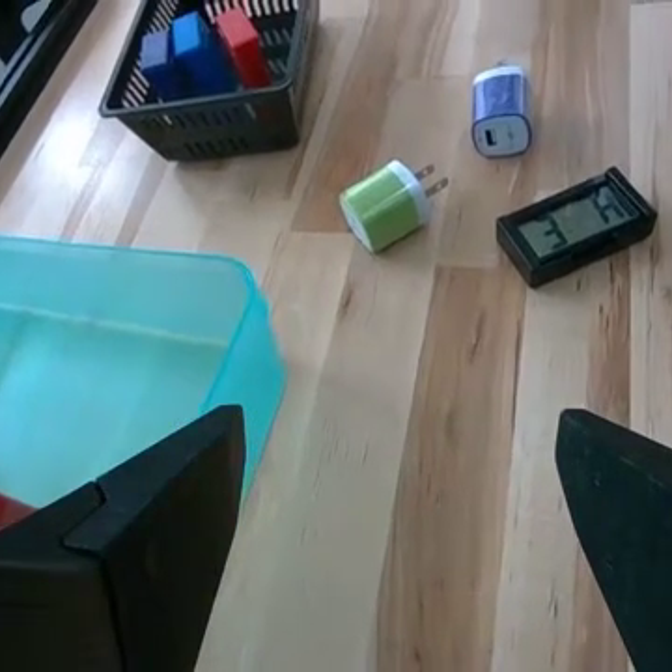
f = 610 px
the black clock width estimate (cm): 3.6
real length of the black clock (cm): 6.6
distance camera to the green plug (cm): 28.8
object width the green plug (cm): 4.0
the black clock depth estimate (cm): 27.6
